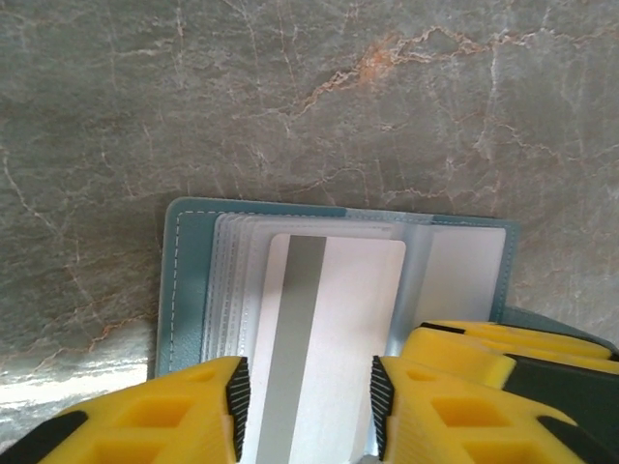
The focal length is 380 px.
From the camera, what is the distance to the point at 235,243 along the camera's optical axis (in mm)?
104

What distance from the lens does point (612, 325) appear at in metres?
0.273

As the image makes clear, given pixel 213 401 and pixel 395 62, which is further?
pixel 395 62

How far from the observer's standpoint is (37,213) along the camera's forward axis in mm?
88

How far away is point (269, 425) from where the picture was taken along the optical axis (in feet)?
0.391

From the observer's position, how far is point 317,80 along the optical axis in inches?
4.60

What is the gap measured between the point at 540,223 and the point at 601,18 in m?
0.103

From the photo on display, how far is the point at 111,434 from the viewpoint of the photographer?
0.058 metres

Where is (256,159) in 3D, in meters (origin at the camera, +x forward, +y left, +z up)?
(0.112, 0.014, 0.022)

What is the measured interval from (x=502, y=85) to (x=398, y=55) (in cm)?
5.9

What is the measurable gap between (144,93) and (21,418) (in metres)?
0.088

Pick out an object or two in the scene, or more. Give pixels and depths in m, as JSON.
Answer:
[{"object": "white card", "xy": [334, 319], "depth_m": 0.123}]

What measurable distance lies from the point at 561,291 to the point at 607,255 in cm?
5.4

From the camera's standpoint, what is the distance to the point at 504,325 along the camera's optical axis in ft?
0.498

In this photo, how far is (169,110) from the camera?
0.098 m

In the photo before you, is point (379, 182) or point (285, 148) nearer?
point (285, 148)

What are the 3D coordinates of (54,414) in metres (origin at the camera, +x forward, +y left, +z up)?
(0.100, 0.066, -0.048)

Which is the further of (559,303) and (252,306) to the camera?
(559,303)
